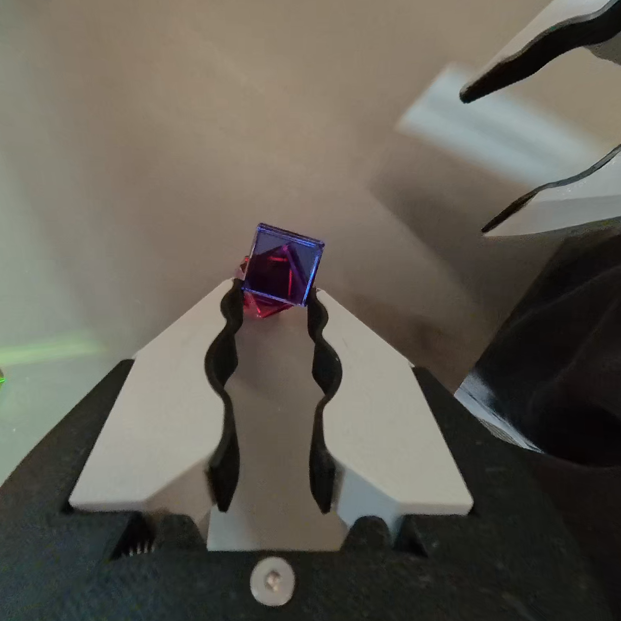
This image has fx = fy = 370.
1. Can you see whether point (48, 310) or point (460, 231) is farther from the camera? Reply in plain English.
It's point (460, 231).
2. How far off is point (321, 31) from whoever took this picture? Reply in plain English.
Its depth is about 21.5 cm.
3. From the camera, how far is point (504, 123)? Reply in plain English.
Looks like 24.6 cm.
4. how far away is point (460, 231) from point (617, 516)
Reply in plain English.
Somewhere around 15.6 cm.
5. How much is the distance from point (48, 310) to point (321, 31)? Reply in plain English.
Roughly 20.8 cm.
